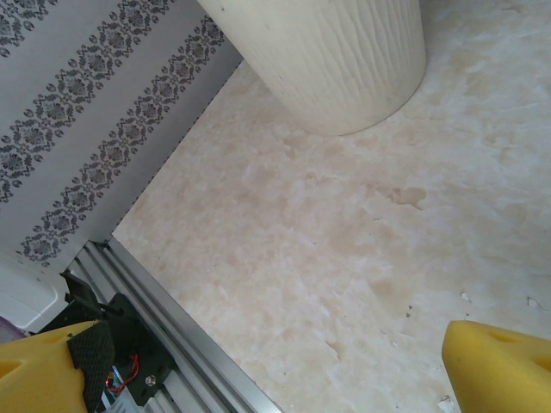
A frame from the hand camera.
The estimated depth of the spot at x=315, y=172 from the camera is 19.4 inches.
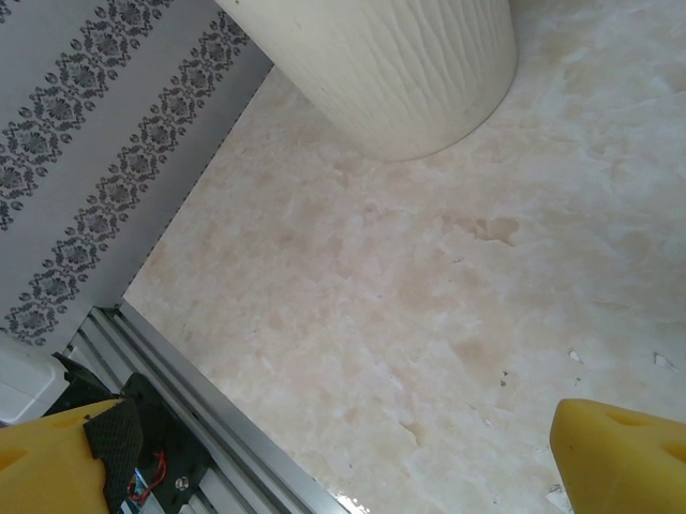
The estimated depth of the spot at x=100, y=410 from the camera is 3.3 inches.
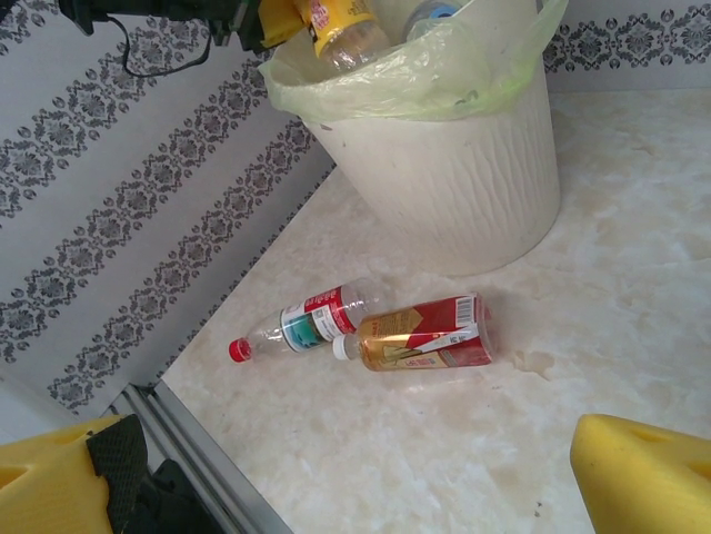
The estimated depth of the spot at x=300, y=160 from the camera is 34.5 inches.
